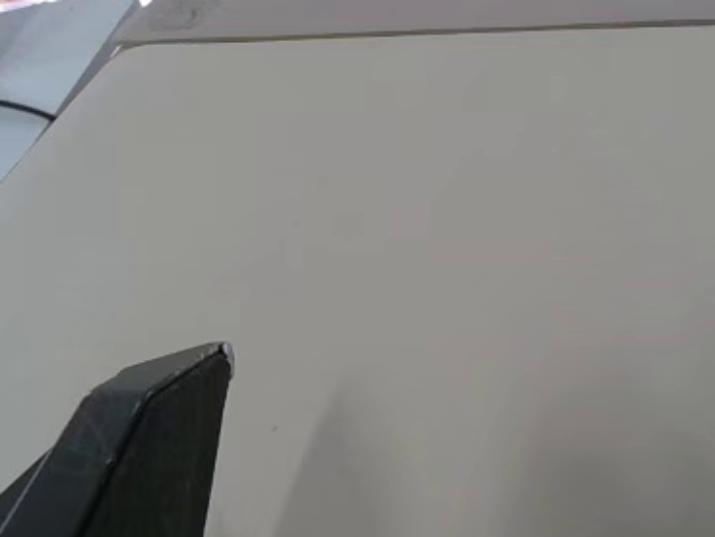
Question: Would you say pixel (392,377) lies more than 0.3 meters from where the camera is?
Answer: no

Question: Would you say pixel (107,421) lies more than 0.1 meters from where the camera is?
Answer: no

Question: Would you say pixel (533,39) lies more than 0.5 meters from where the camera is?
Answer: no

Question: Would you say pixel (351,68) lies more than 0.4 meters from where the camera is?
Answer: no

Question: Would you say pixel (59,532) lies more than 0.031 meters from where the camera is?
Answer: yes

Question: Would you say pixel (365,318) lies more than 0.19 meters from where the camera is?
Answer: no

